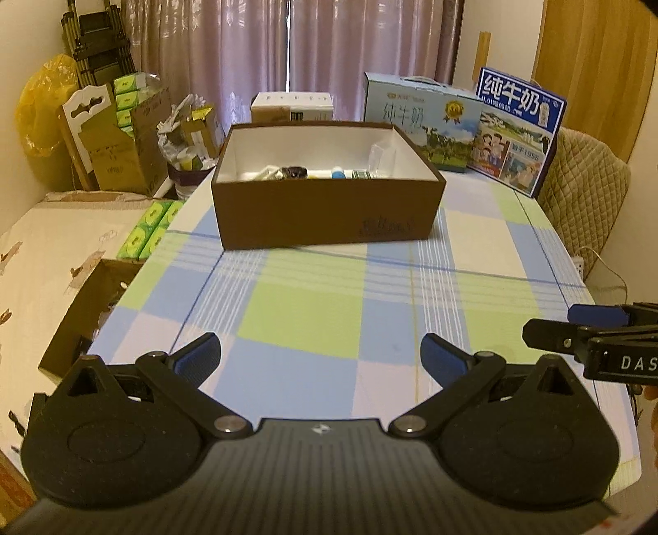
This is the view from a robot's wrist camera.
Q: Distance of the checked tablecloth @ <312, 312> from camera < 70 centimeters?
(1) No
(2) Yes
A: 2
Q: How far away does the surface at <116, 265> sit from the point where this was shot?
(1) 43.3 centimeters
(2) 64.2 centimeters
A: 2
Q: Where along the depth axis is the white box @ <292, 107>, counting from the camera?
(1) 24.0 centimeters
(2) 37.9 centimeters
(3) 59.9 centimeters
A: 3
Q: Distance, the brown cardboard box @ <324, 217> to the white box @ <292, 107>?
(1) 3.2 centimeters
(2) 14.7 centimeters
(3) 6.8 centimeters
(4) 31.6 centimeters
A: 4
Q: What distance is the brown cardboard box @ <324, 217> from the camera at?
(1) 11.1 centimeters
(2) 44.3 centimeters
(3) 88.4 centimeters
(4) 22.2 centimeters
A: 2
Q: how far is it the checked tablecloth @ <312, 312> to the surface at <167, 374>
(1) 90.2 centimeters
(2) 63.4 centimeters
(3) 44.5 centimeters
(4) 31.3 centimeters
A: 4
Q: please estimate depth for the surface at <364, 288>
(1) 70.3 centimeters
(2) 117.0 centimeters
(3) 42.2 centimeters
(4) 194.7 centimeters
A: 3
